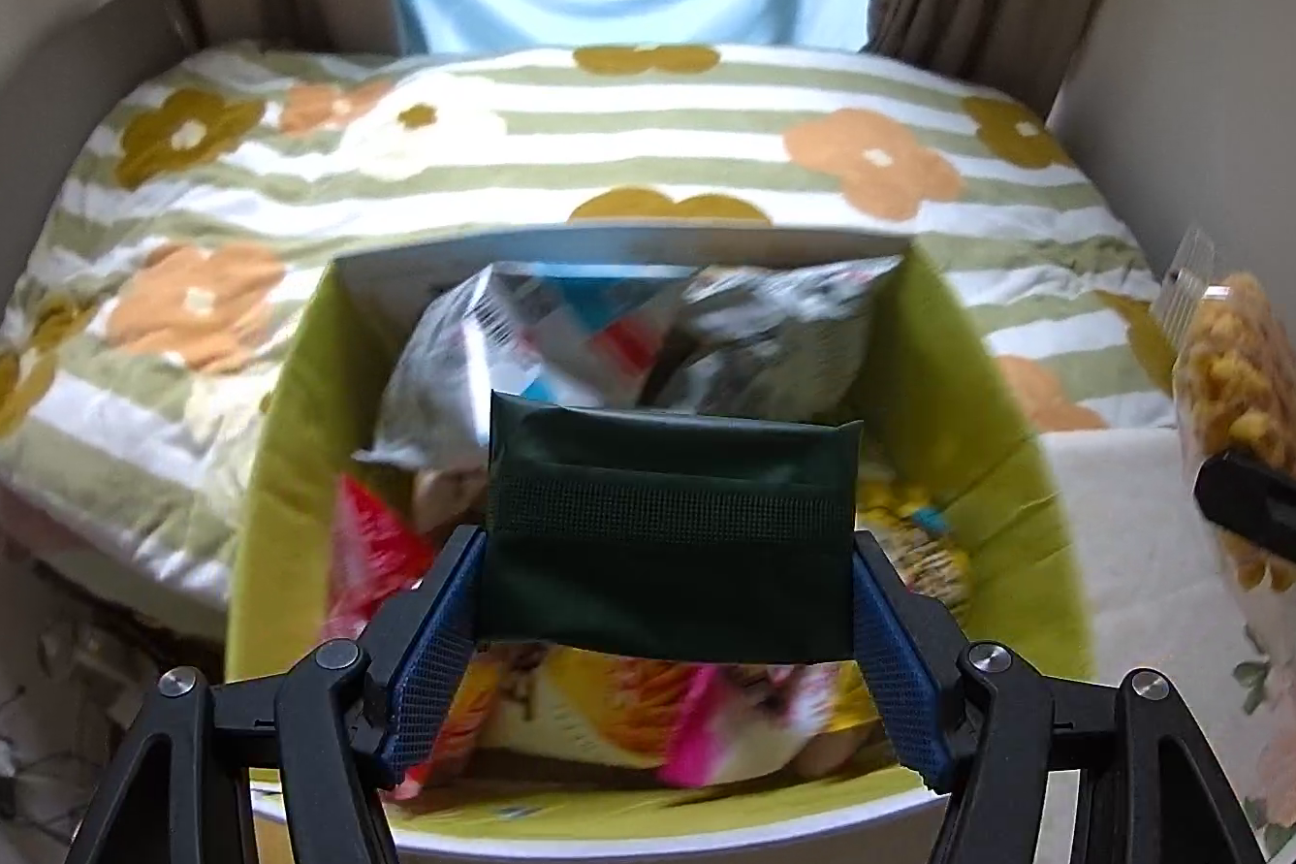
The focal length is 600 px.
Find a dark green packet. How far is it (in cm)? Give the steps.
Pixel: (642, 533)
Edges: (661, 658), (681, 414)
Size in pixels = √((681 - 661)² + (658 - 414)²) = 245 px
Physical size ≈ 4.9 cm
Depth = focal length × physical size / size in pixels = 600 × 4.9 / 245 = 12.0 cm
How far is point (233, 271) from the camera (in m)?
0.638
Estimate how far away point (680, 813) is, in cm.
16.8
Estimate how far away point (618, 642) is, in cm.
10.7
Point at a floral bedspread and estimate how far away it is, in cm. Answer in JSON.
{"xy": [798, 147], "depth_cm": 84.8}
